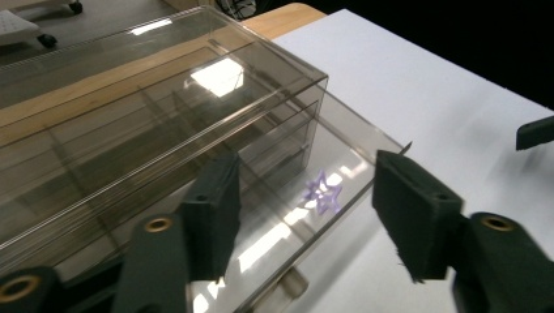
Of the drawer at (339, 170) and the spot at (481, 85), the one nearer the lens is the drawer at (339, 170).
The spot at (258, 61) sits 20.8 centimetres from the camera.
The segment joining the spot at (306, 128) and the drawer at (339, 170) has a length of 7.7 centimetres.
From the lens, the spot at (520, 101) is about 36.0 centimetres away.
Going straight from the spot at (481, 85) to the spot at (258, 61) covers 33.2 centimetres.
From the camera, the spot at (325, 68) is more distant than the spot at (306, 128) by 16.6 centimetres.
Relative to the camera, the spot at (391, 283) sits at a depth of 20.9 centimetres.
From the viewpoint of this photo, the spot at (333, 33) is 43.0 centimetres away.
